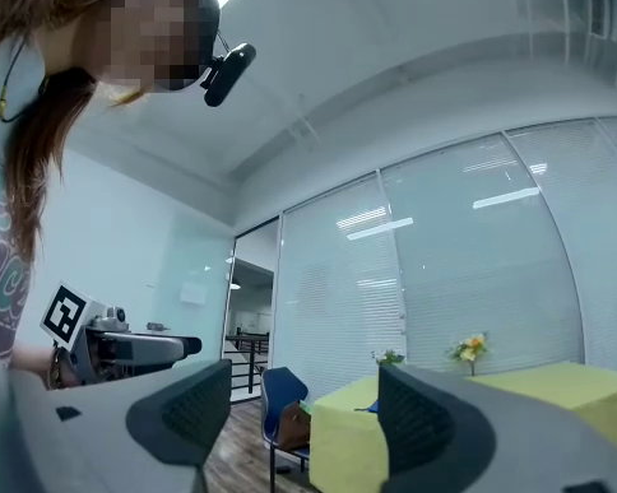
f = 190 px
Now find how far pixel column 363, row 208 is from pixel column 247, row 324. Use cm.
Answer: 212
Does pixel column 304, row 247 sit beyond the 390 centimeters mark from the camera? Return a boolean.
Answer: false
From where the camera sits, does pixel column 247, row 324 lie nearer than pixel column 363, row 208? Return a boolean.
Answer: false
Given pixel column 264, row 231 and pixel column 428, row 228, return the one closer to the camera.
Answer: pixel column 428, row 228
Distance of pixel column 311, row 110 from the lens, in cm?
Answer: 206
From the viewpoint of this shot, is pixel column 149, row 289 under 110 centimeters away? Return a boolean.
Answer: false
